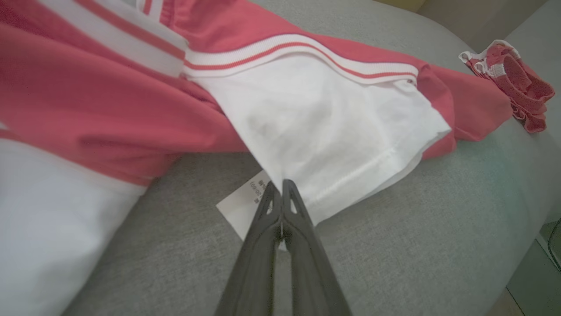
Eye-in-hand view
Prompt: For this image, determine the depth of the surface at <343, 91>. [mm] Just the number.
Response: 133

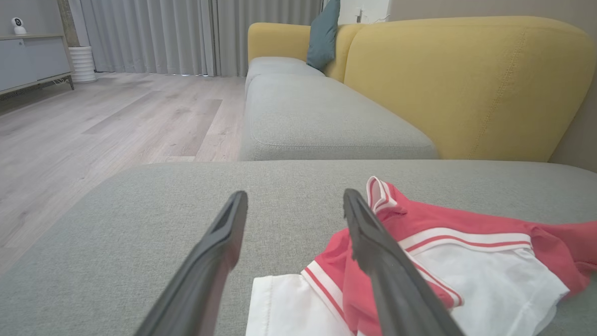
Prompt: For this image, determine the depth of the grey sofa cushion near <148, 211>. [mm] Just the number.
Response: 307

